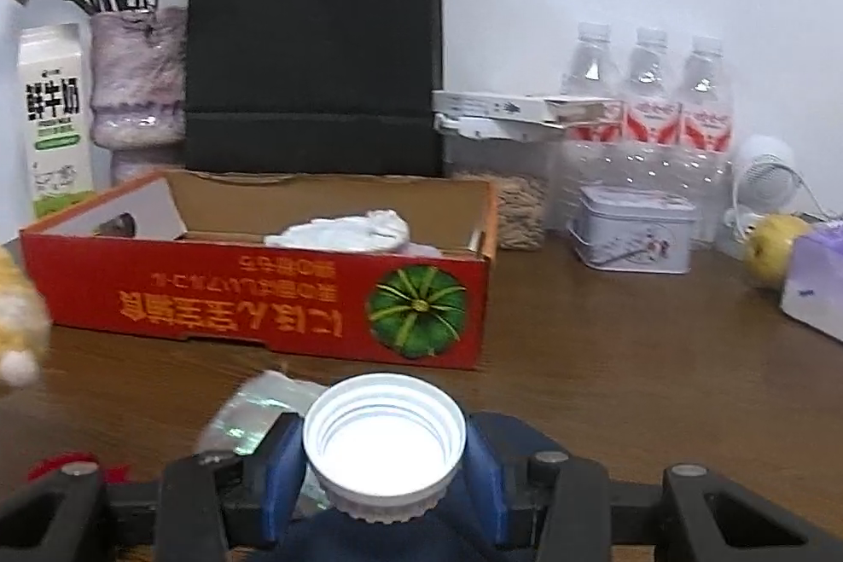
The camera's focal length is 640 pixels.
Operator: If the image is cropped to the columns between its left edge and the white bottle near (650, 104)'s center, is the cap near (380, 436)'s center inside the crop?
Robot: yes
Operator: If a cloth were dragged sideways across the view toward the left, which would be the final one it met, the white bottle near (650, 104) or the cap near (380, 436)?
Robot: the cap
Operator: False or true: the black paper bag near (314, 16) is not smaller than the cap near (380, 436) in real life?
Robot: true
Operator: Starting a slow upward pan at the bottom of the picture, which would a viewer see before the other: the cap near (380, 436) or the white bottle near (650, 104)?
Robot: the cap
